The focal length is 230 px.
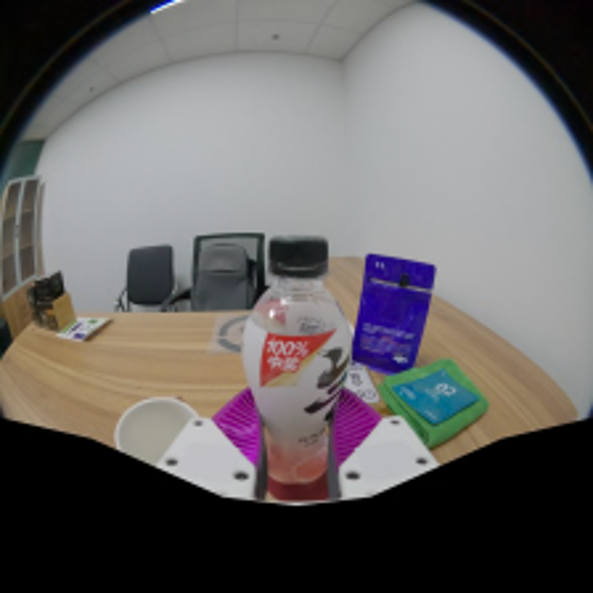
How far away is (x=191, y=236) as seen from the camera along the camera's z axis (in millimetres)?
1546

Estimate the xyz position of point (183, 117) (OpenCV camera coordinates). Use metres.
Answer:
(-0.868, -1.367, 1.195)

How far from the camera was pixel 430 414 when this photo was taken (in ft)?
0.747

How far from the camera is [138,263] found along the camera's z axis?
1270mm

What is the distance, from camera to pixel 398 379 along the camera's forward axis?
315mm

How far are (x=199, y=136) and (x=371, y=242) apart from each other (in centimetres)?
144.9

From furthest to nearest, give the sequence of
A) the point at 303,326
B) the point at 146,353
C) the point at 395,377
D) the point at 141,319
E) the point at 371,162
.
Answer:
the point at 371,162
the point at 141,319
the point at 146,353
the point at 395,377
the point at 303,326

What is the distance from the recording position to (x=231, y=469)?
0.061m

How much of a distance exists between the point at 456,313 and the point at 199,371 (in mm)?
720

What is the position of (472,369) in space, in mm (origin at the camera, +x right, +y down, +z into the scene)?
(353, 148, 345)

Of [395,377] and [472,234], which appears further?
[472,234]

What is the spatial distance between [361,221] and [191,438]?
5.081ft

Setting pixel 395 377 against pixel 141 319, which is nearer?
pixel 395 377

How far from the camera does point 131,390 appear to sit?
280 mm

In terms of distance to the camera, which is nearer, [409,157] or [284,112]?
[409,157]

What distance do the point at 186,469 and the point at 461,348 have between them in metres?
0.557

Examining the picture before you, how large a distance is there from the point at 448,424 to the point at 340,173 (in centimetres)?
173.6

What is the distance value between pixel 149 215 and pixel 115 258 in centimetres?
48.7

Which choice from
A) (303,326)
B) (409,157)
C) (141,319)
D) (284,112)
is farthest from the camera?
(284,112)

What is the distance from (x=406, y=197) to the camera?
948 mm

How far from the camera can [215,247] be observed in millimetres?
1132

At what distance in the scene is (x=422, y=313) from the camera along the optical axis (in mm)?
332

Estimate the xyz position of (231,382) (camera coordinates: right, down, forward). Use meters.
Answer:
(-0.104, 0.138, 0.340)
